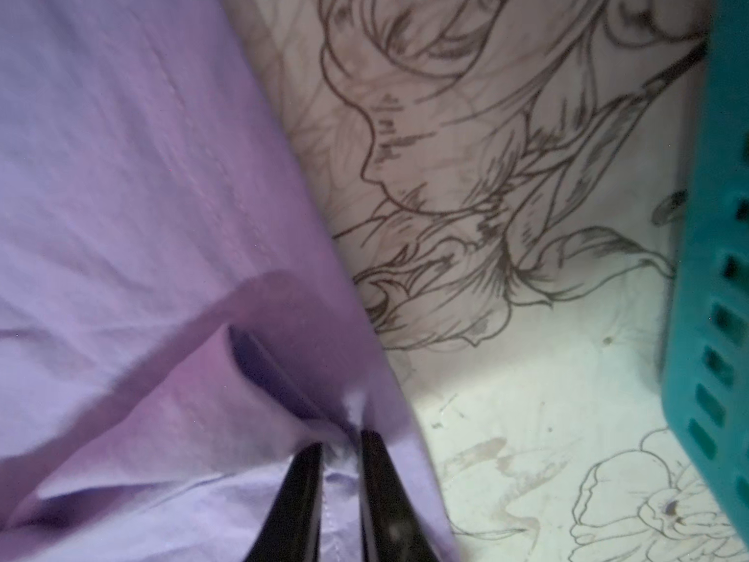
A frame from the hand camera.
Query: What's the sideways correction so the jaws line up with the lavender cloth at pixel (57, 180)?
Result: Left by 2.2in.
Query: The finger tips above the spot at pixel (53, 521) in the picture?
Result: Yes.
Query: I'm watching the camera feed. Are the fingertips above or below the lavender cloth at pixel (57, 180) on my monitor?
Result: Below.
